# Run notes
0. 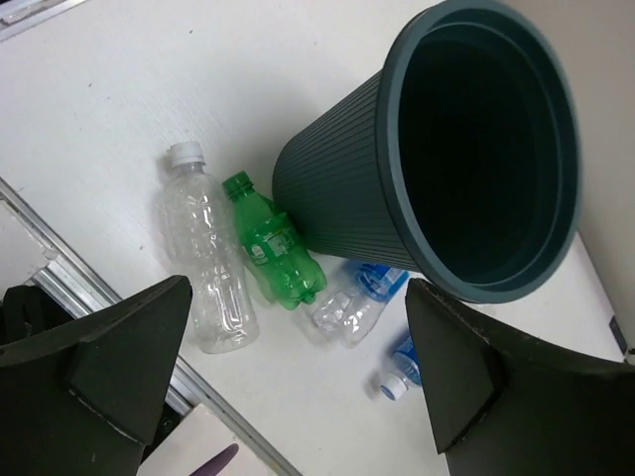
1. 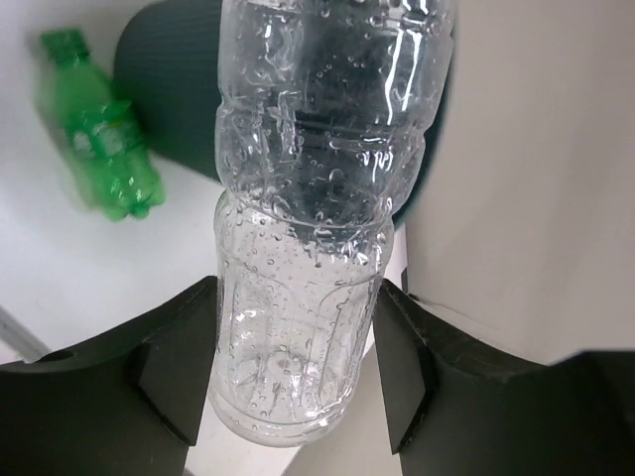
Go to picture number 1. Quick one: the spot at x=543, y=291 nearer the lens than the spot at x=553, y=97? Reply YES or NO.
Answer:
NO
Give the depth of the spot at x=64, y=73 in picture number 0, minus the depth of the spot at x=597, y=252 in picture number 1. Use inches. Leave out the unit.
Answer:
-14.7
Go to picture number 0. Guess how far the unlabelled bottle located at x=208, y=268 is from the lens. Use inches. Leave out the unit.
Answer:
14.8
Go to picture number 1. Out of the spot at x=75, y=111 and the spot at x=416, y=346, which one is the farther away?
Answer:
spot at x=75, y=111
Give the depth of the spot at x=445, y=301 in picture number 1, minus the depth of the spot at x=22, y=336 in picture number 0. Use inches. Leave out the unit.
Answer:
30.5
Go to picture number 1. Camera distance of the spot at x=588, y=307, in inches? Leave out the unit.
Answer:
32.6
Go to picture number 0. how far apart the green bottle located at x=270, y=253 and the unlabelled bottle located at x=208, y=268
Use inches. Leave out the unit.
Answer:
2.5
